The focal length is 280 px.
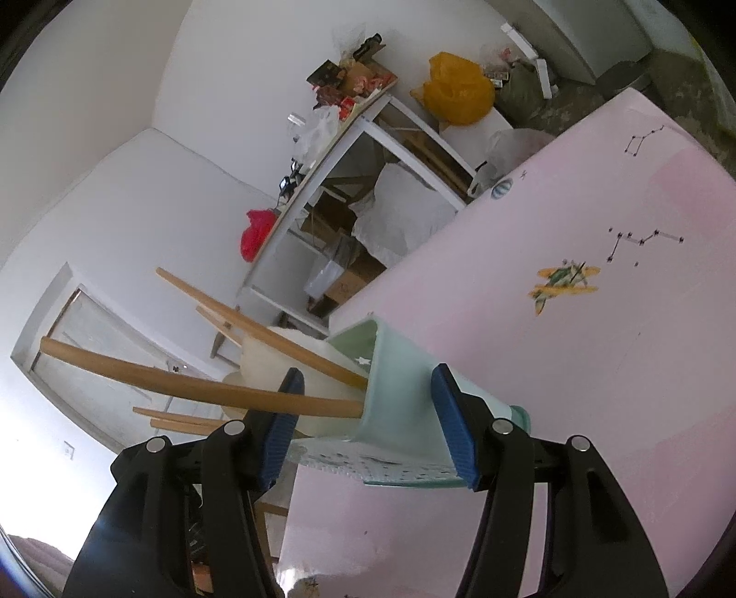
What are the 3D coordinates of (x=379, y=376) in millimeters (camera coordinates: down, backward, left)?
(30, -115, -6)

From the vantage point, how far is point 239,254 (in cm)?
215.6

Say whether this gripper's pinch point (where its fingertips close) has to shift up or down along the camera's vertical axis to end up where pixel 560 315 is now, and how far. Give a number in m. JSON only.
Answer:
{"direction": "up", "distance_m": 0.027}

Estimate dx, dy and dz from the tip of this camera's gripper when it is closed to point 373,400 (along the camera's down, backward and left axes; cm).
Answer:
(0.2, 2.1, -0.3)

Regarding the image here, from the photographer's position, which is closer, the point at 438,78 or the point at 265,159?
the point at 438,78

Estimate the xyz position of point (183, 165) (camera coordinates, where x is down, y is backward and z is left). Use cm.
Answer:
(-134.1, -210.0, 175.5)

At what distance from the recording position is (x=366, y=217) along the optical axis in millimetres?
1437

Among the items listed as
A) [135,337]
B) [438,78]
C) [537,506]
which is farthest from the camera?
[135,337]

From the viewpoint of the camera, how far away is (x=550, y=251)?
23.0 centimetres

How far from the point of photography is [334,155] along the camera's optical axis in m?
0.820

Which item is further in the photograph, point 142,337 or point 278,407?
point 142,337

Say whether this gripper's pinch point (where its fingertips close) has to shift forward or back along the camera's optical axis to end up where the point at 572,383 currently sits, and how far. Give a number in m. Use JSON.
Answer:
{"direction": "forward", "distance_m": 0.025}

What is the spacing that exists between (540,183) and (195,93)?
9.445 feet

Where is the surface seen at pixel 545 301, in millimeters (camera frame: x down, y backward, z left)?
(-2, -211, -158)

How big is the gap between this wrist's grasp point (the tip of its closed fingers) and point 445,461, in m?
0.055

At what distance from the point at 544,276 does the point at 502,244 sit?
0.088 m

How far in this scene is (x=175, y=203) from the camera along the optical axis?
1.948 m

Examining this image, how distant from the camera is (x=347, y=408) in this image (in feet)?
0.342

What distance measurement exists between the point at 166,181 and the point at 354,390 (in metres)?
2.813

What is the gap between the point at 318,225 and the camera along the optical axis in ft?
6.548

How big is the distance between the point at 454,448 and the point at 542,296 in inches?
7.68

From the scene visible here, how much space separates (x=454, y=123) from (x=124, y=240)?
243.8 centimetres

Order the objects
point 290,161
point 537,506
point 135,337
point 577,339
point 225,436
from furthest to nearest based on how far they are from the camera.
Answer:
point 290,161 > point 135,337 > point 577,339 > point 537,506 > point 225,436

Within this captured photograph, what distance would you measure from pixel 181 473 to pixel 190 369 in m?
2.165

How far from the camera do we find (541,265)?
0.765 feet

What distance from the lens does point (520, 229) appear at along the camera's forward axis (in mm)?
284
